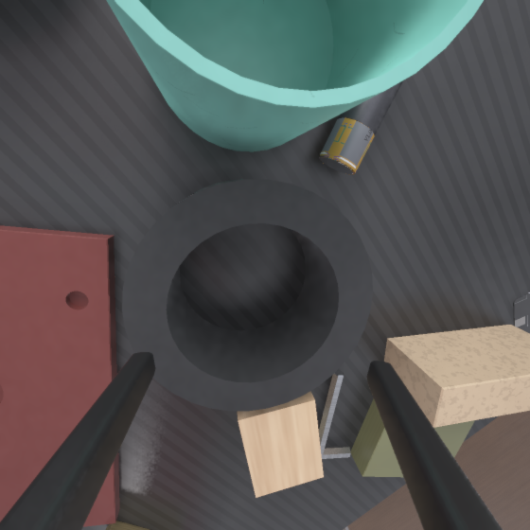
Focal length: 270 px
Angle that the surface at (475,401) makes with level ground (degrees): 0 deg
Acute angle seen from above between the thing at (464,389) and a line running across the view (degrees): 0 deg
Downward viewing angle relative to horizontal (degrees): 70 deg
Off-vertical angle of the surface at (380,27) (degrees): 0 deg
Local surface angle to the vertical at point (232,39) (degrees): 90 deg
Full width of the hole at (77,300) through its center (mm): 11 mm
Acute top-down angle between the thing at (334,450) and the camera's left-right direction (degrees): 81 deg
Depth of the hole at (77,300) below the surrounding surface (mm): 4 mm
